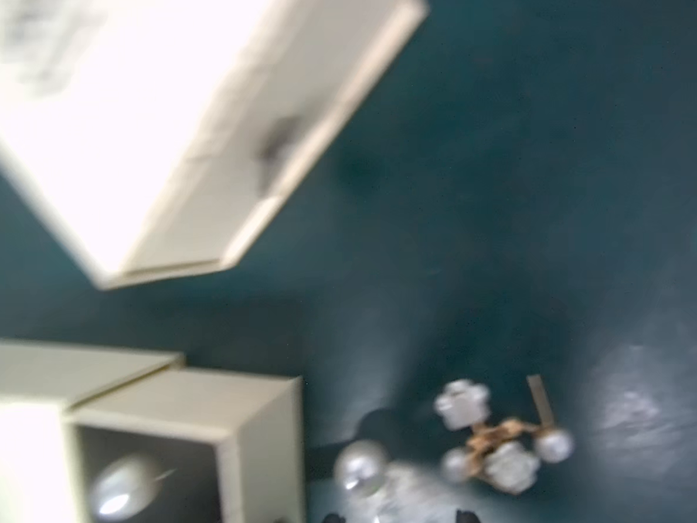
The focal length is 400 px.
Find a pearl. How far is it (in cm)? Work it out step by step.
Location: (363, 459)
Opposite edges: (356, 494), (364, 439)
Size in pixels = sqrt((364 - 356)^2 + (494 - 439)^2) = 56 px
Physical size: about 1.5 cm
Depth = focal length * physical size / size in pixels = 400 * 1.5 / 56 = 10.7 cm
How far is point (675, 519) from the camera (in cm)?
9.7
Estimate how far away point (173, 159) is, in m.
0.072
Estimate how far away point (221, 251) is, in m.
0.108
